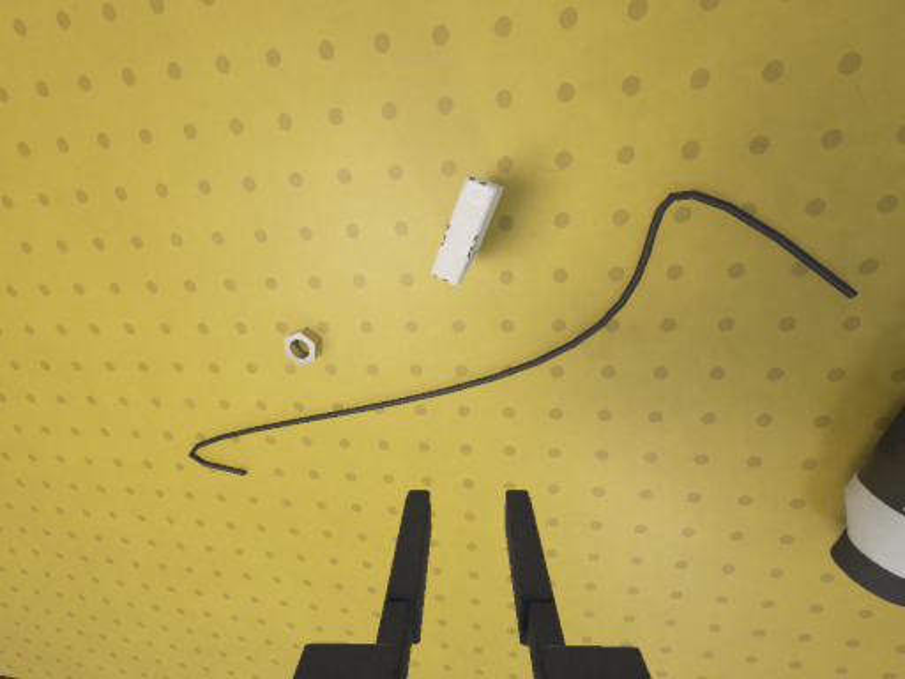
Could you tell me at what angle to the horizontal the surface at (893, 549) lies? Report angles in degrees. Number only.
54
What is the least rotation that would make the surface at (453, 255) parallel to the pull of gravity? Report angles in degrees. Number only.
90
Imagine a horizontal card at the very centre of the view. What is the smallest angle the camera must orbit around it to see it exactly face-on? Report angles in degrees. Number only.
23
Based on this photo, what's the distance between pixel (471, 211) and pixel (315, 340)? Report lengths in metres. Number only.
0.117
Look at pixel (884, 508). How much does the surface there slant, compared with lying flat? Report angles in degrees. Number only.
73
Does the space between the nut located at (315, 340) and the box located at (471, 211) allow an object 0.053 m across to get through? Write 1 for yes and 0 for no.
1
